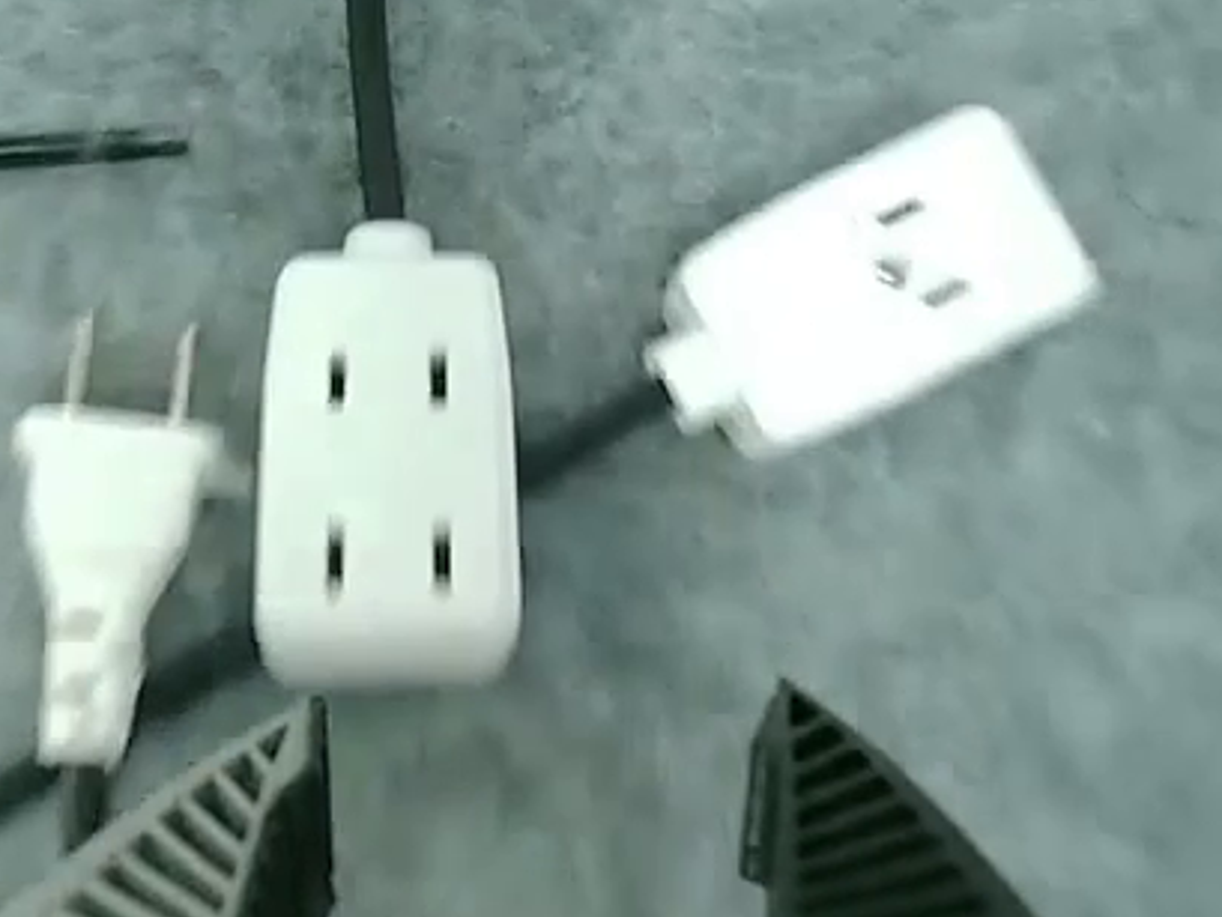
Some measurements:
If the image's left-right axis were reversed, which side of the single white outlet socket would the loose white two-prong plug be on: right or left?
right
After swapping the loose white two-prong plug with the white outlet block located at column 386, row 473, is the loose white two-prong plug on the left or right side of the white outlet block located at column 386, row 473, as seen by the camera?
right
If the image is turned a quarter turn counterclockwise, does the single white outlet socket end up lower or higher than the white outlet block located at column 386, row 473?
higher
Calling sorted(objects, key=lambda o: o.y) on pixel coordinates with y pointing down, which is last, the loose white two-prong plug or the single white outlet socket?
the loose white two-prong plug
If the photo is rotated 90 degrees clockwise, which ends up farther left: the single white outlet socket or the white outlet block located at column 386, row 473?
the white outlet block
